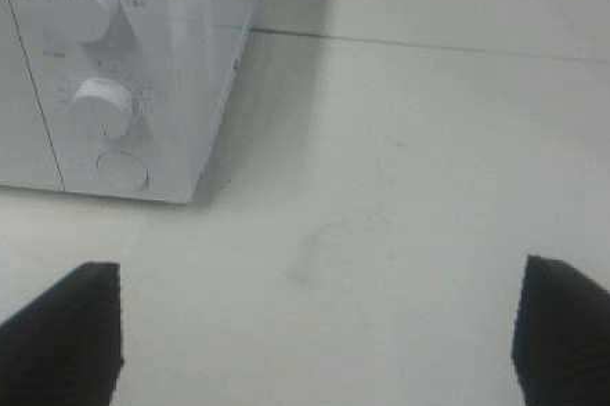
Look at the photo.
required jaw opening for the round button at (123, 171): 3 centimeters
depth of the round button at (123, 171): 48 centimeters
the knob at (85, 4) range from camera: 37 centimeters
